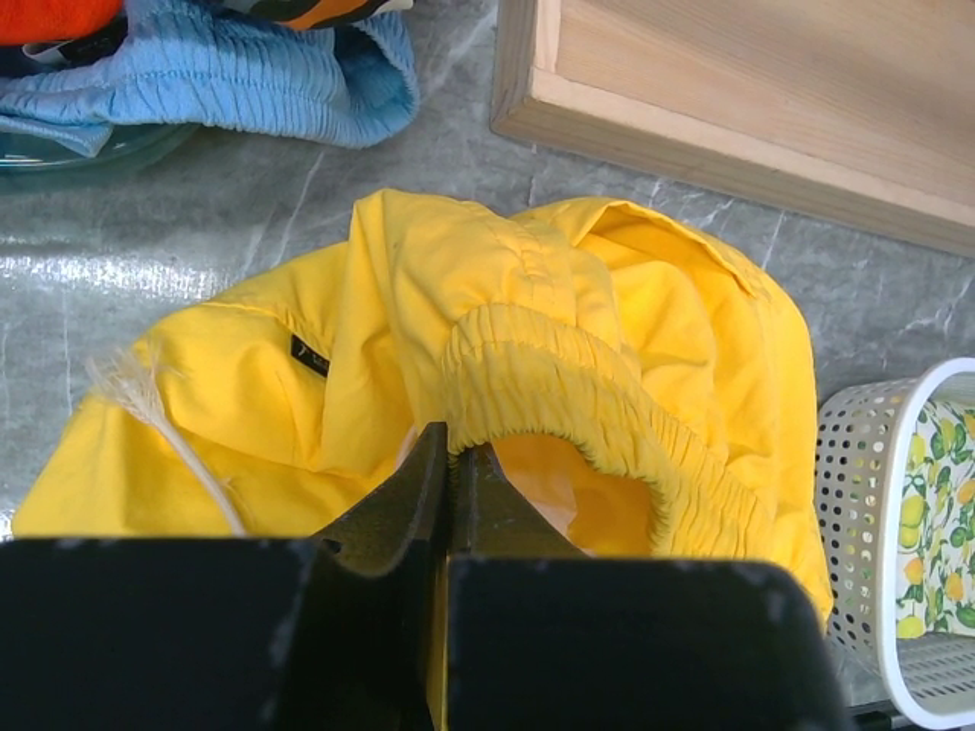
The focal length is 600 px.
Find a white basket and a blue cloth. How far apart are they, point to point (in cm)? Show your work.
White basket: pixel (869, 422), depth: about 38.8 cm
Blue cloth: pixel (194, 61), depth: about 18.4 cm
Gap across the image: about 36.7 cm
Depth gap = 38.8 - 18.4 = 20.4 cm
Distance = sqrt(gap across the image^2 + depth gap^2) = sqrt(36.7^2 + 20.4^2) = 42.0 cm
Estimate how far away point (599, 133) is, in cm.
33.0
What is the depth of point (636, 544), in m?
0.17
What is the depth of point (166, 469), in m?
0.24
